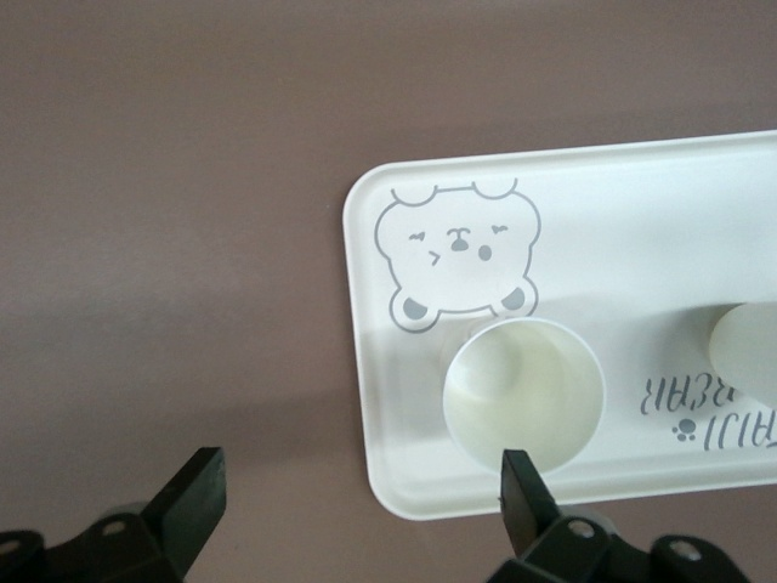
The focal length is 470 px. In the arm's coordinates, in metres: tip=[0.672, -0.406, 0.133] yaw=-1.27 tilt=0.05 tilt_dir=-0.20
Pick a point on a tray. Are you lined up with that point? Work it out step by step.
Tray: pixel (631, 243)
Spot straight below the gripper: (371, 387)
Gap right in the image ≈ 0.166 m
Gap up in the image ≈ 0.088 m
Image right, in the arm's axes = (cos(yaw), sin(yaw)) = (cos(-1.27), sin(-1.27)) = (0.296, -0.955)
Image up, in the arm's axes = (-sin(yaw), cos(yaw)) = (0.955, 0.296)
Move = gap right × image right + gap up × image up = 0.166 × (0.296, -0.955) + 0.088 × (0.955, 0.296) = (0.133, -0.132) m
New position = tip + move = (0.672, -0.406) + (0.133, -0.132) = (0.805, -0.538) m
Distance to move = √(0.133² + (-0.132)²) = 0.187 m
Lined up (within 0.02 m)? 0.187 ≥ 0.02, so no
